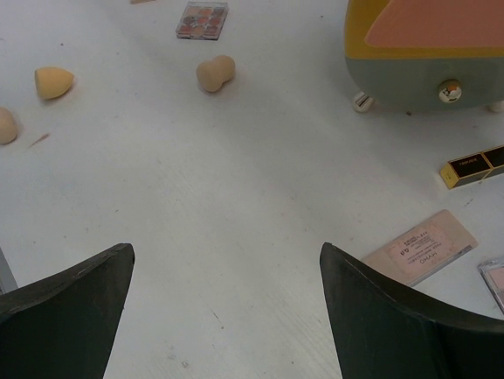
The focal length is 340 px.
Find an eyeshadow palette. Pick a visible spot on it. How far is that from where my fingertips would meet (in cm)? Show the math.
Where the fingertips would meet: at (225, 253), depth ≈ 14.9 cm
Eyeshadow palette: at (202, 21), depth ≈ 52.1 cm
Ahead = object depth - fingertip depth = 52.1 - 14.9 = 37.2 cm
Right of the fingertips ≈ -5.2 cm
Down from the fingertips ≈ -31.3 cm
Straight-line distance = √(ahead² + right² + down²) = √(37.2² + (-5.2)² + (-31.3)²) = 48.9 cm
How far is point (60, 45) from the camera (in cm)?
54.5
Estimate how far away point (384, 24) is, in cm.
22.0
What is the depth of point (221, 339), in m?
0.327
